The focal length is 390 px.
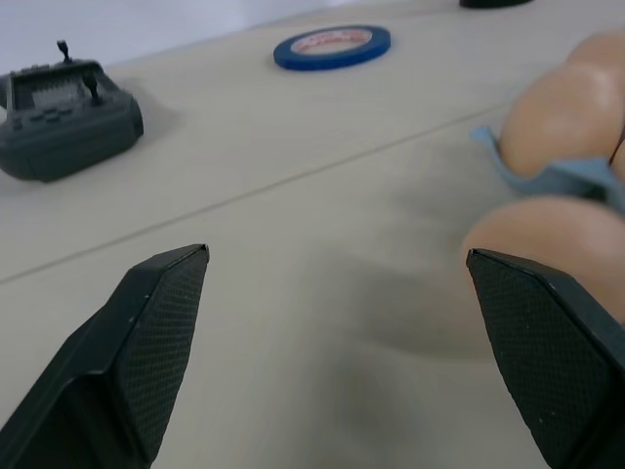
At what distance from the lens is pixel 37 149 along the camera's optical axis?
0.257 m

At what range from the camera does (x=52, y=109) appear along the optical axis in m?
0.280

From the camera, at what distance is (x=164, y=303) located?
72mm

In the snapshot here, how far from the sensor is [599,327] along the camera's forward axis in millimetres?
61

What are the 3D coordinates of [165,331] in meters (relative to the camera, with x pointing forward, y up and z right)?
(0.072, -0.018, -0.027)

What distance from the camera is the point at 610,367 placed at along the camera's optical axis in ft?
0.183

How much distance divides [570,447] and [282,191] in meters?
0.177

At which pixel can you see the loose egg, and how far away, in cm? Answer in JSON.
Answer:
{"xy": [547, 239], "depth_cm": 10.9}

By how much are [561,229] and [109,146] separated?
0.286 metres

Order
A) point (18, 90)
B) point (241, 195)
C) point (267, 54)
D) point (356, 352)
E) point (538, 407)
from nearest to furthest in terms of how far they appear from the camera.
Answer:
point (538, 407), point (356, 352), point (241, 195), point (18, 90), point (267, 54)

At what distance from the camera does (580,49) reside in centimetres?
15.4

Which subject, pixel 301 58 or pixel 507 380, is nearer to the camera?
pixel 507 380

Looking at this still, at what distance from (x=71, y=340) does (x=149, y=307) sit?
0.49 inches

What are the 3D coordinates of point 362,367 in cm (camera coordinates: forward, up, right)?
(12.2, -4.3, 1.7)

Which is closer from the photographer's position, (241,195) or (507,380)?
(507,380)

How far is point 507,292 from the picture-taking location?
83mm

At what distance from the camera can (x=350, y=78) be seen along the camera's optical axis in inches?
13.84

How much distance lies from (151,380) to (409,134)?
8.47 inches
